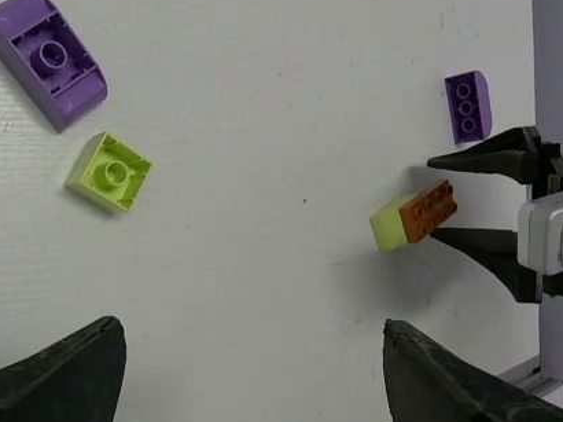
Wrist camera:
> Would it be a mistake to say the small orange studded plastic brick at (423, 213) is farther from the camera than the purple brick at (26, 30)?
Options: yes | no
no
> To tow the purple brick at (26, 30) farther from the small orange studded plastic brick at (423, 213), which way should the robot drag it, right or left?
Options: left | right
left
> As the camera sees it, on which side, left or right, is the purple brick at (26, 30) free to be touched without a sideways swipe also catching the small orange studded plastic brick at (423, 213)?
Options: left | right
left
